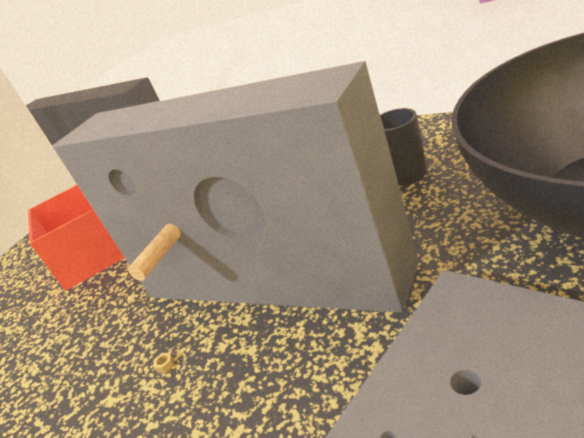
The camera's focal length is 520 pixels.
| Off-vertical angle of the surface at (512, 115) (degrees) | 32 deg |
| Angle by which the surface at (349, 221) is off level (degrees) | 90 deg |
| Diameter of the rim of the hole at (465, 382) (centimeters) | 1 cm |
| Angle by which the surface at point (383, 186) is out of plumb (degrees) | 0 deg |
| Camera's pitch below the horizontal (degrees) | 31 deg |
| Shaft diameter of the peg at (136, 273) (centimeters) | 1 cm |
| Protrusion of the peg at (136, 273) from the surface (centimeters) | 3 cm |
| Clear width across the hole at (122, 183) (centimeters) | 2 cm |
